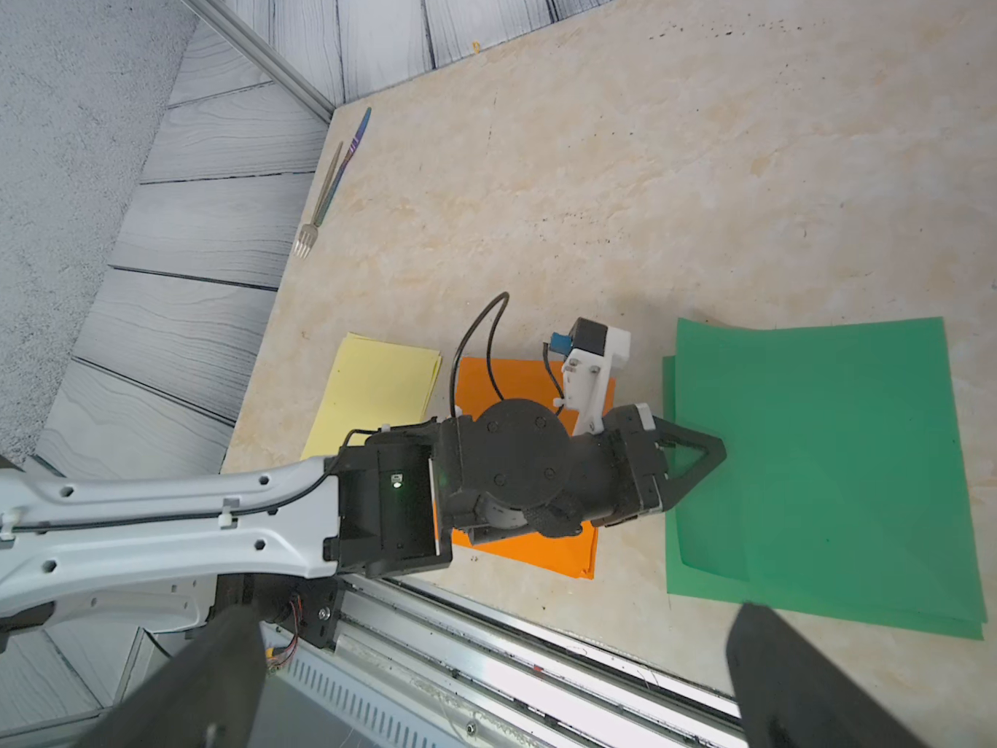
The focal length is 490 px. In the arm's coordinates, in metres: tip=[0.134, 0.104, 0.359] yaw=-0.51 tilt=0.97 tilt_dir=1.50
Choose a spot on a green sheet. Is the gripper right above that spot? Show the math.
Green sheet: pixel (827, 525)
Spot straight below the gripper: (745, 566)
Offset right in the image ≈ 0.058 m
Offset up in the image ≈ 0.027 m
Image right, in the arm's axes = (cos(yaw), sin(yaw)) = (cos(-0.51), sin(-0.51)) = (0.873, -0.488)
Image up, in the arm's axes = (-sin(yaw), cos(yaw)) = (0.488, 0.873)
Move = offset right × image right + offset up × image up = 0.058 × (0.873, -0.488) + 0.027 × (0.488, 0.873) = (0.064, -0.005) m
New position = tip + move = (0.134, 0.104) + (0.064, -0.005) = (0.198, 0.099) m
Length of the move = √(0.064² + (-0.005)²) = 0.064 m
Lined up (within 0.02 m)? 0.064 ≥ 0.02, so no
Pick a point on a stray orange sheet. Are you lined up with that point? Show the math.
Stray orange sheet: pixel (565, 555)
Spot straight below the gripper: (745, 566)
Offset right in the image ≈ -0.148 m
Offset up in the image ≈ 0.004 m
Image right, in the arm's axes = (cos(yaw), sin(yaw)) = (cos(-0.51), sin(-0.51)) = (0.873, -0.488)
Image up, in the arm's axes = (-sin(yaw), cos(yaw)) = (0.488, 0.873)
Move = offset right × image right + offset up × image up = -0.148 × (0.873, -0.488) + 0.004 × (0.488, 0.873) = (-0.127, 0.076) m
New position = tip + move = (0.134, 0.104) + (-0.127, 0.076) = (0.007, 0.180) m
Length of the move = √((-0.127)² + 0.076²) = 0.148 m
Lined up (within 0.02 m)? 0.148 ≥ 0.02, so no
